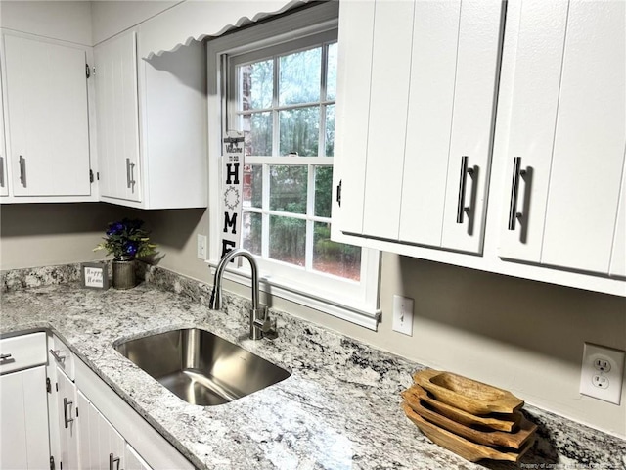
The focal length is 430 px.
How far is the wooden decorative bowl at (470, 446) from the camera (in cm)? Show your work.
Opposite edges: (403, 411), (534, 442)
Actual size ≈ 30.9 cm
Size in the image = √((534 − 403)² + (442 − 411)²) = 135 px
Depth = focal length × actual size / size in the image = 430 × 30.9 / 135 = 98.4 cm
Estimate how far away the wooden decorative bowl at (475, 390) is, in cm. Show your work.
Opposite edges: (414, 375), (517, 409)
Actual size ≈ 27.4 cm
Size in the image = √((517 − 414)² + (409 − 375)²) = 108 px
Depth = focal length × actual size / size in the image = 430 × 27.4 / 108 = 109.1 cm
